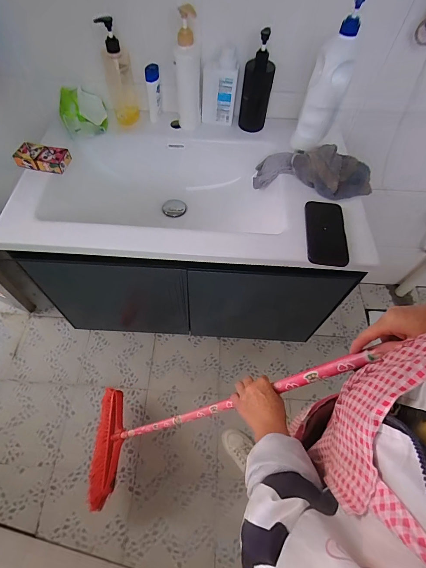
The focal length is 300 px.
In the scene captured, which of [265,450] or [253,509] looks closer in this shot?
[253,509]

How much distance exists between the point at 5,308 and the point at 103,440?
82.3 centimetres

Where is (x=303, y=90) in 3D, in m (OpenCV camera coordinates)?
(0.246, -0.525, 0.828)

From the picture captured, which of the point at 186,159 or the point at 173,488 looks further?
the point at 173,488

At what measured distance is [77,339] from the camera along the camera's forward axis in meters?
1.322

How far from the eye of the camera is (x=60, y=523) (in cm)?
98.1

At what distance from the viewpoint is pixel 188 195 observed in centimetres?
91.6

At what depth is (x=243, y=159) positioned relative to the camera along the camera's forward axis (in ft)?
2.745

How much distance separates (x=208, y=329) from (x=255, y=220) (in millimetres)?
378

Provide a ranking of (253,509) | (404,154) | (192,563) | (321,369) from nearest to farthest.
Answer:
(253,509) → (321,369) → (192,563) → (404,154)

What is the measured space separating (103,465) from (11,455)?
15.87 inches

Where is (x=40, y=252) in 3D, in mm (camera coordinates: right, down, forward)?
(-358, -66, 605)

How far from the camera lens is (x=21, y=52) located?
2.348 feet

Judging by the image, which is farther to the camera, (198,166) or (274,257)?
(198,166)

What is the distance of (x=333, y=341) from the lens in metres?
1.470

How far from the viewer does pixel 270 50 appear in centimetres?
70.5

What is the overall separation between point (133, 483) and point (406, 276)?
1557mm

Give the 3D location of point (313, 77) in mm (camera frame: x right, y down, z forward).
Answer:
(222, -458, 677)

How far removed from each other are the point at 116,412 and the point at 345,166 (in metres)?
1.033

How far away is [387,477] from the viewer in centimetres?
22.0

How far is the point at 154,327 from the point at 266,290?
38.4 centimetres

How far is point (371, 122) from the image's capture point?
3.072 feet

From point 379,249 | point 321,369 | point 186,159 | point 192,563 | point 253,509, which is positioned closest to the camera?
point 253,509
